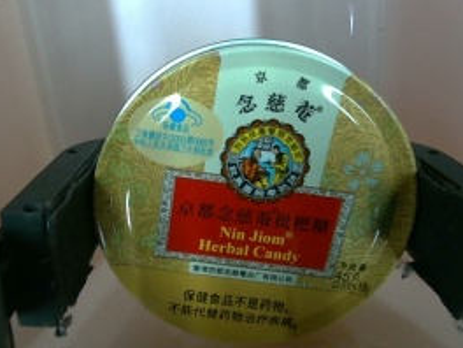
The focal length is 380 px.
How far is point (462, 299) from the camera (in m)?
0.06
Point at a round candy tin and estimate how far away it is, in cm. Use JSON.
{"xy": [255, 194], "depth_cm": 6.9}
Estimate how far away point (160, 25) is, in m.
0.15
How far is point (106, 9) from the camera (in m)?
0.15
